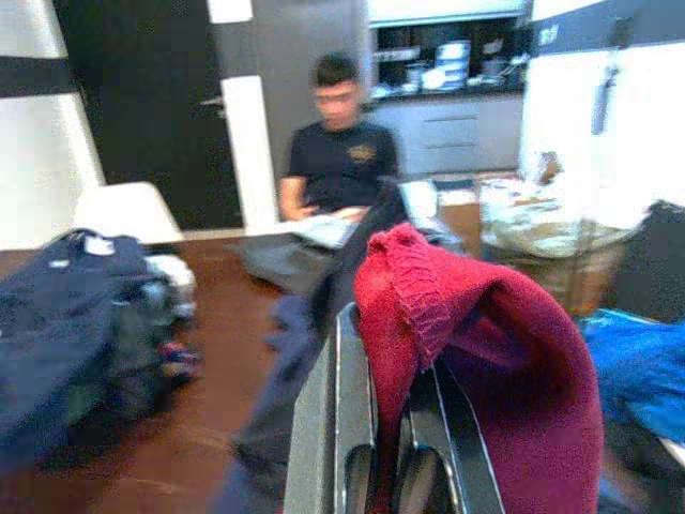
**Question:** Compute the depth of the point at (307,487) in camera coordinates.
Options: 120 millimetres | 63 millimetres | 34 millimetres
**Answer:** 63 millimetres

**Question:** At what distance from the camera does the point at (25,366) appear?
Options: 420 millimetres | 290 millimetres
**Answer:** 420 millimetres

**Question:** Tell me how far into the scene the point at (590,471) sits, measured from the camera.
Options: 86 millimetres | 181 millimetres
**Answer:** 86 millimetres

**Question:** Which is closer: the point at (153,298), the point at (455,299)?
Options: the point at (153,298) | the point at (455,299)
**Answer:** the point at (455,299)

